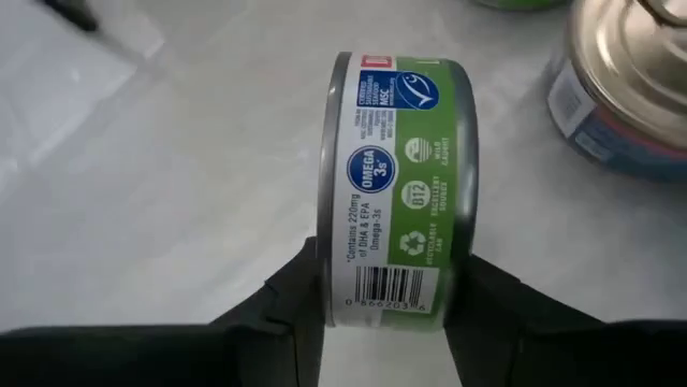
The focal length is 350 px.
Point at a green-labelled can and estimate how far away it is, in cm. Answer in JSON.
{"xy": [397, 183], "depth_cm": 7.1}
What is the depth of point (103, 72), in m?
0.225
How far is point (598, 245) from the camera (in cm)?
13.6
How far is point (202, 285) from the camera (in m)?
0.180
